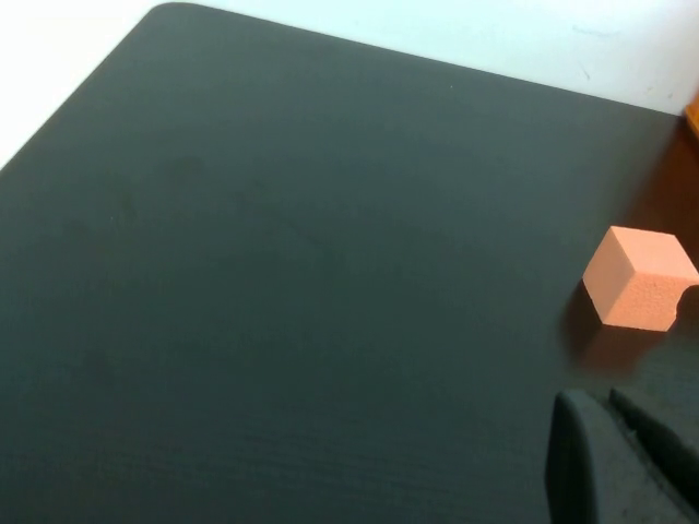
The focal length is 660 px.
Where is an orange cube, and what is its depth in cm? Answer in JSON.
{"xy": [639, 277], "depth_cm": 31.9}
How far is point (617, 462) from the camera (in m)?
0.085
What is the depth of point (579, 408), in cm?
10.3
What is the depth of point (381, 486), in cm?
24.2
